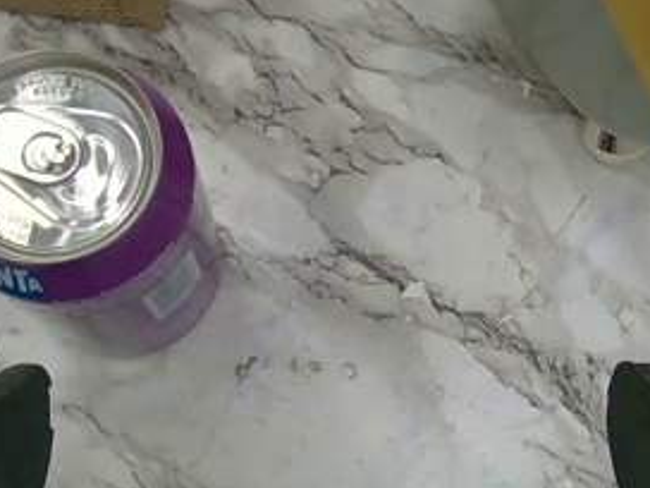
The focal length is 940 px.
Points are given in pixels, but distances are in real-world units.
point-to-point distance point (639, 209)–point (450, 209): 0.07 metres
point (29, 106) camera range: 0.23 metres
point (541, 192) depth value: 0.35 metres
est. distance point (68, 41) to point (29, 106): 0.14 metres
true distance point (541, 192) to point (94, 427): 0.18 metres
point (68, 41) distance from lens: 0.36 metres
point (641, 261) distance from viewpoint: 0.34 metres
